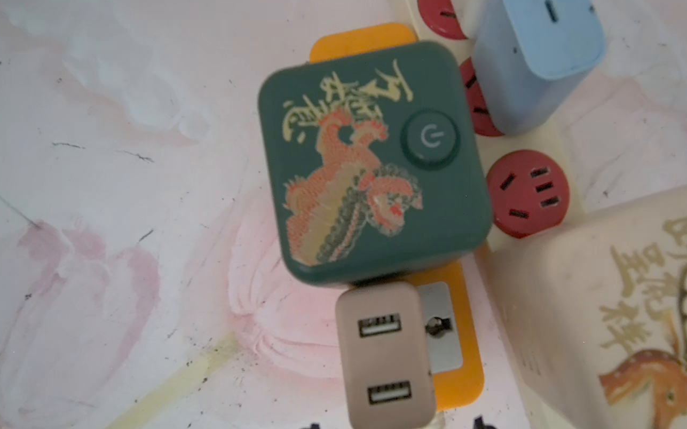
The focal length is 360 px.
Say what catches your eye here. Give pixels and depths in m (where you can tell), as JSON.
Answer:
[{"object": "orange socket block", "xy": [465, 372], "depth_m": 0.134}, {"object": "desk", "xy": [85, 156], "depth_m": 0.214}, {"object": "cream deer cube", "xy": [656, 323], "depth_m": 0.076}, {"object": "green dragon cube", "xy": [373, 161], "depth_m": 0.090}, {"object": "taupe two-port USB plug", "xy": [385, 362]}]

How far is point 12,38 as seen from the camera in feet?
0.763

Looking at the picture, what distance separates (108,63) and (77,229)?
0.085 m

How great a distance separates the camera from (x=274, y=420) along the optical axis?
17.4 centimetres

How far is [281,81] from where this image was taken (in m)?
0.098

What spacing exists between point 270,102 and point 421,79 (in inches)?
1.52

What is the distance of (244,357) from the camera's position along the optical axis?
18.2 cm

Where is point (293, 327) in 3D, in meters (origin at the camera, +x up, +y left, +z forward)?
(-0.053, 0.023, 0.181)

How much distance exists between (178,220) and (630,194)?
9.17 inches

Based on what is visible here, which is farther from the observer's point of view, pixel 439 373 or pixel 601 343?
pixel 439 373

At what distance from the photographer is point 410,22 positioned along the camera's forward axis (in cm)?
17.5

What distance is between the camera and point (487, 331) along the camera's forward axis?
0.165 meters

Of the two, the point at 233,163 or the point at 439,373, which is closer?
the point at 439,373

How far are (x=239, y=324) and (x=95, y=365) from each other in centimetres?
7.3

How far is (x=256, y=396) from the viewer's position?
178 millimetres

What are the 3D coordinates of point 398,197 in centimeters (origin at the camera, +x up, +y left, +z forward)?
(0.4, -1.4, 8.8)

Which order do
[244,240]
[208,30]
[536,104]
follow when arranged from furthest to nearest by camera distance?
[208,30] → [244,240] → [536,104]

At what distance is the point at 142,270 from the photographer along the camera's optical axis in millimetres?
198
